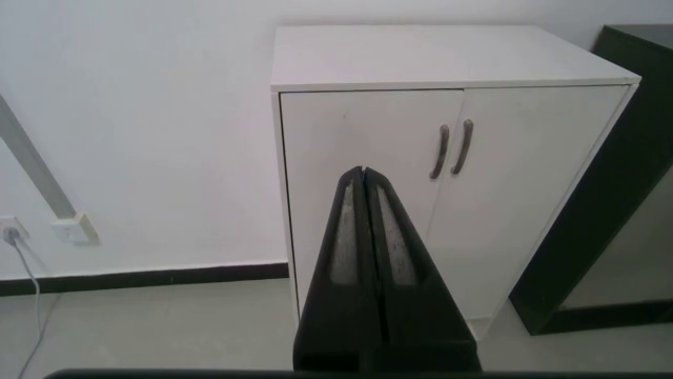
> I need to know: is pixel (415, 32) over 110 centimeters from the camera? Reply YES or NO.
NO
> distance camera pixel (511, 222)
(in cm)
60.5
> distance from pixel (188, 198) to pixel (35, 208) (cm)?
34.8
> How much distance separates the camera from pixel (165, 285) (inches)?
39.0
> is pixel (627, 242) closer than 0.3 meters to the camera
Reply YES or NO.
NO
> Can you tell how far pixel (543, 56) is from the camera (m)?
0.507
